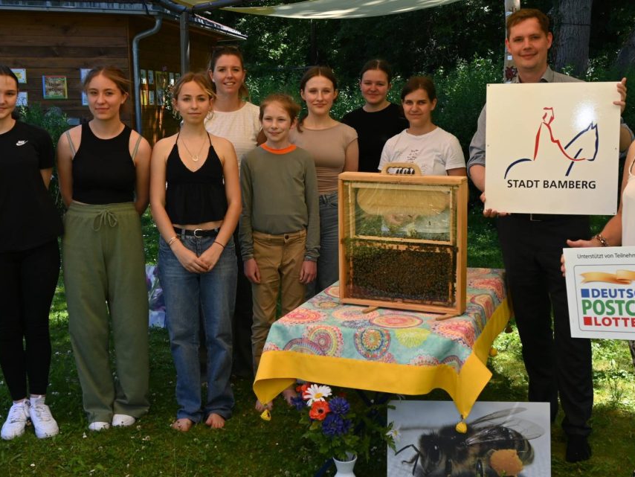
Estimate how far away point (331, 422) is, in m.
3.133
